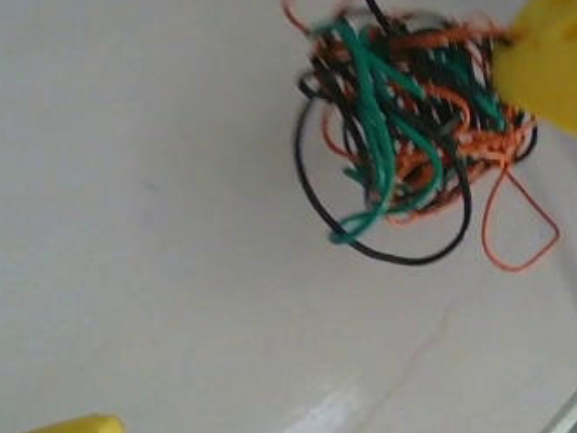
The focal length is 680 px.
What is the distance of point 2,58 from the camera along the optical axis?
0.239 meters

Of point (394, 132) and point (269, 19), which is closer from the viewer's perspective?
point (394, 132)

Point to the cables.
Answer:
(399, 135)

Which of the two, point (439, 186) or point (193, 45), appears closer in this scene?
point (439, 186)

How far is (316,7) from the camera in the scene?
1.003 ft

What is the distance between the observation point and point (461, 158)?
0.211 m

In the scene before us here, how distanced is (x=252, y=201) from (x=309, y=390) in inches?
3.08

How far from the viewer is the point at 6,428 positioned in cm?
22.3

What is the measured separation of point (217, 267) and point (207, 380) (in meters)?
0.041

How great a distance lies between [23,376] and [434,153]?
0.146 metres

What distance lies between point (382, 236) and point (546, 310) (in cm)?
11.3

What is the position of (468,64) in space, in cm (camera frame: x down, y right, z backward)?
(-4.6, 5.5, -20.1)

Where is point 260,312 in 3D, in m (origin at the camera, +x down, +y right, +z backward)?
(0.037, -0.010, -0.270)

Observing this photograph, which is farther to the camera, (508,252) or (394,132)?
(508,252)

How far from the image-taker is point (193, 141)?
0.878 ft

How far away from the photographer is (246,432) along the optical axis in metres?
0.259

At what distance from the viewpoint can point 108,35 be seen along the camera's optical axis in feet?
0.847

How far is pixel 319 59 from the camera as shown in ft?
0.664
